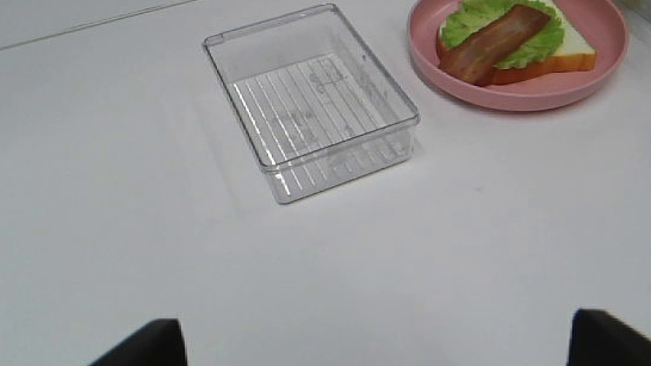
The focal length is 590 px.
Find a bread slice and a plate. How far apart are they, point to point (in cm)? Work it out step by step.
Bread slice: at (575, 54), depth ≈ 54.6 cm
Plate: at (591, 12), depth ≈ 59.4 cm
Difference across the image ≈ 6.2 cm
Depth difference = 59.4 − 54.6 = 4.8 cm
Straight-line distance = √(difference across the image² + depth difference²) = √(6.2² + 4.8²) = 7.8 cm
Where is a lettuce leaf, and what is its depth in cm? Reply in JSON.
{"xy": [479, 11], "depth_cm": 58.9}
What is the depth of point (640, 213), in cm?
44.9
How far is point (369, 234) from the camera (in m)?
0.446
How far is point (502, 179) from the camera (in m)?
0.478
